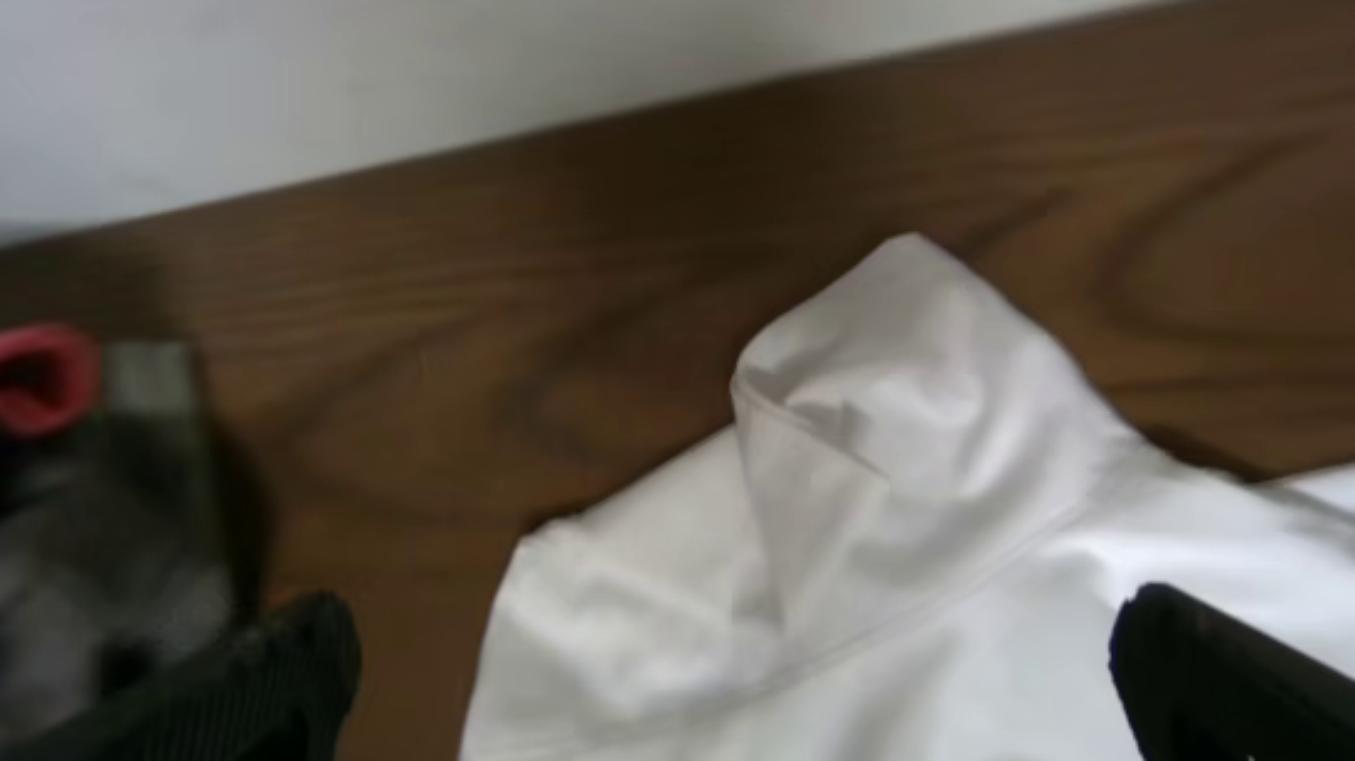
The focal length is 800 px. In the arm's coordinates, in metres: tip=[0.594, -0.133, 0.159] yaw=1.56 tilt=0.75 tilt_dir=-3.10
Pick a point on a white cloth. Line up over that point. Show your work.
White cloth: pixel (816, 619)
Spot straight below the gripper: (753, 604)
Offset right in the picture ≈ 0.020 m
Offset up in the picture ≈ -0.005 m
Picture right, in the arm's axes = (cos(yaw), sin(yaw)) = (cos(1.56), sin(1.56)) = (0.011, 1.000)
Picture up, in the arm's axes = (-sin(yaw), cos(yaw)) = (-1.000, 0.011)
Move = offset right · picture right + offset up · picture up = 0.020 · (0.011, 1.000) + (-0.005) · (-1.000, 0.011) = (0.005, 0.020) m
New position = tip + move = (0.594, -0.133) + (0.005, 0.020) = (0.599, -0.113) m
Length of the move = √(0.005² + 0.020²) = 0.021 m
Lined up before moving (within 0.02 m)? 0.021 ≥ 0.02, so no
